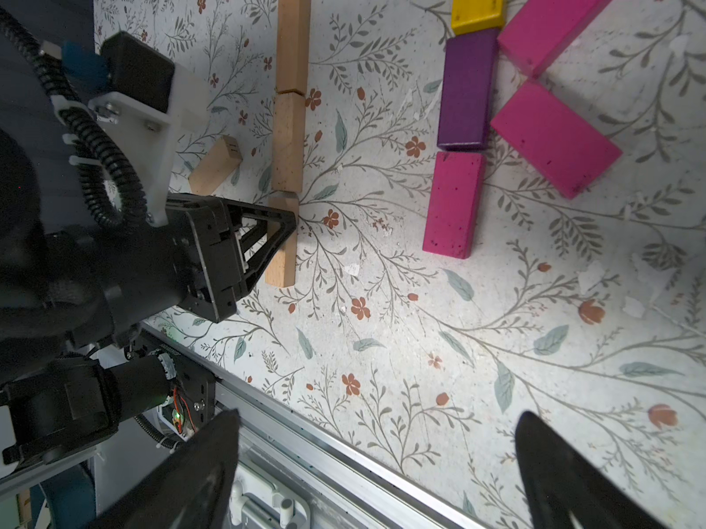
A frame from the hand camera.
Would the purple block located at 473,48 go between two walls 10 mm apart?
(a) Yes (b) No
(b) No

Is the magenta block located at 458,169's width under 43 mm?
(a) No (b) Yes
(b) Yes

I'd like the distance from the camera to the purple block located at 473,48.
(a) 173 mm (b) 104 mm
(a) 173 mm

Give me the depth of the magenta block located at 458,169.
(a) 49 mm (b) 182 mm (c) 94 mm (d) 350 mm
(b) 182 mm

